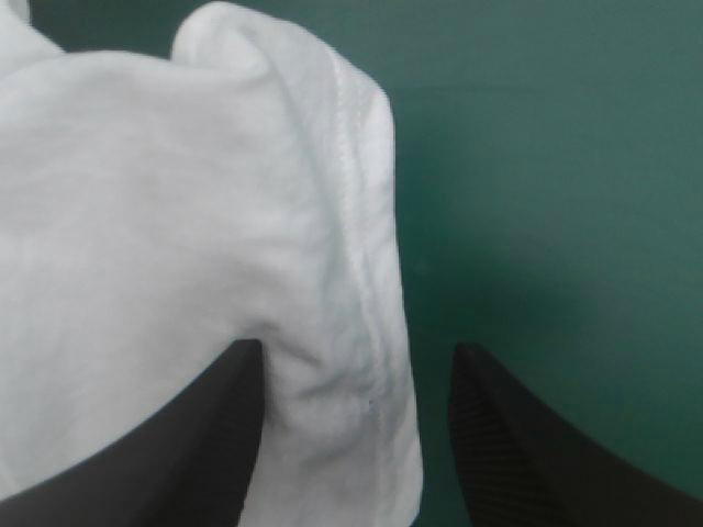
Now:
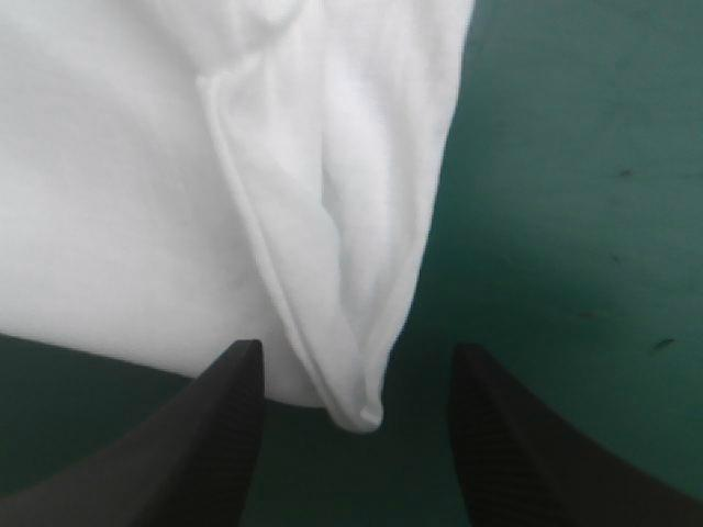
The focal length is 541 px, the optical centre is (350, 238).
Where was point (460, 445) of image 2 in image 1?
on the gripper
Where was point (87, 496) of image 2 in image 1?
on the gripper
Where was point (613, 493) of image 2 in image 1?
on the gripper
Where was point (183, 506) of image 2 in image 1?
on the gripper
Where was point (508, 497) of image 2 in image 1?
on the gripper
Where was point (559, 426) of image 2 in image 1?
on the gripper
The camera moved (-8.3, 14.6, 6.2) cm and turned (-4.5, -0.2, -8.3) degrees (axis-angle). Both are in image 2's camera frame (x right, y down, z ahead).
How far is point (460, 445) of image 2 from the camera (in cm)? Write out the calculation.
Same point in image 1: it moves with the camera, so can't triangulate
Depth by eye ≈ 11.0 cm
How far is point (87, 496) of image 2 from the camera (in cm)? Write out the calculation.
Same point in image 1: it moves with the camera, so can't triangulate
Depth by eye ≈ 6.4 cm
